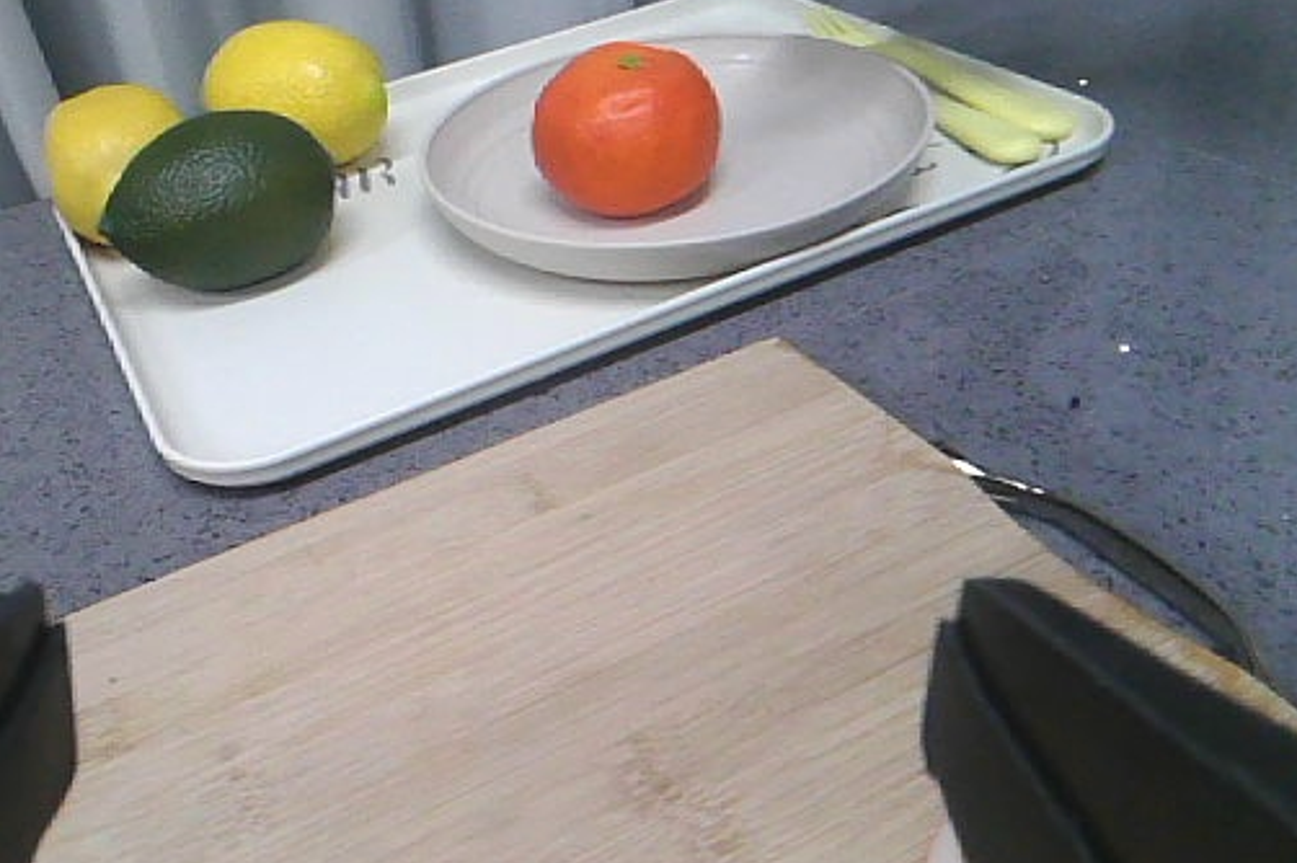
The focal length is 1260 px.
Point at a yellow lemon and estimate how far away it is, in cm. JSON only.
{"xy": [313, 73], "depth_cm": 52.5}
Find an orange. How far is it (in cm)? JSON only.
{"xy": [629, 120], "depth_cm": 45.1}
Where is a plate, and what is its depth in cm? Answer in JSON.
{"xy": [830, 125], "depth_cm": 52.9}
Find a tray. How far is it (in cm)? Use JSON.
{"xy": [409, 324], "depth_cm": 44.8}
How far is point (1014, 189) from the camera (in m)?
0.463
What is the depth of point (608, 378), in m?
0.408
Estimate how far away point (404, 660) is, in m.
0.298
